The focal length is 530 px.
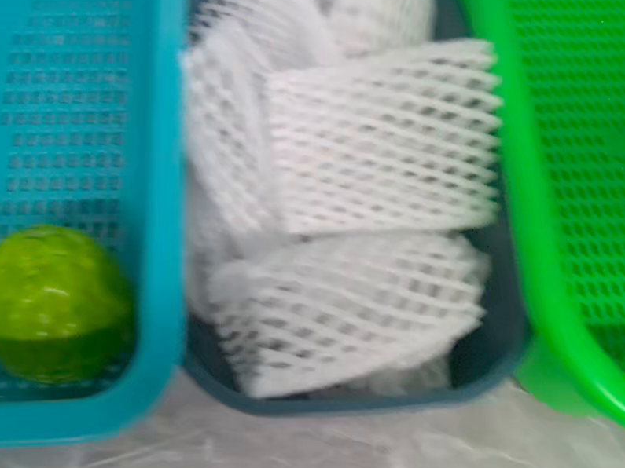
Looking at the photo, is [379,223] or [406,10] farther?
[406,10]

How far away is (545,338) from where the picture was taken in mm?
202

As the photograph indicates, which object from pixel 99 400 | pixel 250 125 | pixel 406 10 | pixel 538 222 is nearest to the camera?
pixel 99 400

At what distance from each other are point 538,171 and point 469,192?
0.108 ft

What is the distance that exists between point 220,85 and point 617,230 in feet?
0.818

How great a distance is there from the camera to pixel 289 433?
0.862ft

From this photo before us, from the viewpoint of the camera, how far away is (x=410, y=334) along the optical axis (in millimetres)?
231

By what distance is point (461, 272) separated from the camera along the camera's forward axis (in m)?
0.255

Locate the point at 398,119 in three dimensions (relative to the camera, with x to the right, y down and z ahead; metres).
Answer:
(0.037, -0.046, 0.257)

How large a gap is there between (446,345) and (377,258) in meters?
0.049

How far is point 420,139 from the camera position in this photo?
25.5 cm

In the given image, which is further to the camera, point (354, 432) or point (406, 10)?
point (406, 10)

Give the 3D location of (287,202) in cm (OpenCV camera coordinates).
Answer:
(-1.3, -1.2, 24.5)

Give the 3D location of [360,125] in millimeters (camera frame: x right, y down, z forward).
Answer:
(20, -44, 257)

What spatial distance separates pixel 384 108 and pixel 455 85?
0.031 meters

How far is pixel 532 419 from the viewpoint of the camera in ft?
0.934

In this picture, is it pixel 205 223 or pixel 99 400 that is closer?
pixel 99 400

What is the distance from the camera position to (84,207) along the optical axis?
1.007 ft

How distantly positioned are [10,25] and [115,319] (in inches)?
9.51

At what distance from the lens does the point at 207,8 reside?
0.290m

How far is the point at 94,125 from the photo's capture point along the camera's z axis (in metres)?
0.330

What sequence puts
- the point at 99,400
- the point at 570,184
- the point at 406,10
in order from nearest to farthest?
the point at 99,400 → the point at 406,10 → the point at 570,184

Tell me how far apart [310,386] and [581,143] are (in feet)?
0.834
